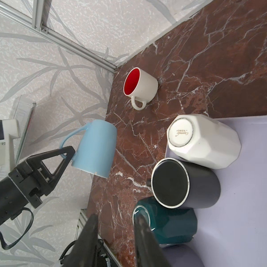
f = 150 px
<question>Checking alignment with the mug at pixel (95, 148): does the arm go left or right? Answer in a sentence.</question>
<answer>From the hand's current position, the mug at pixel (95, 148) is to the left.</answer>
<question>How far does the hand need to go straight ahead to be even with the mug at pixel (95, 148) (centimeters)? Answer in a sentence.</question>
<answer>The approach-axis offset between the TCP and the mug at pixel (95, 148) is 19cm.</answer>
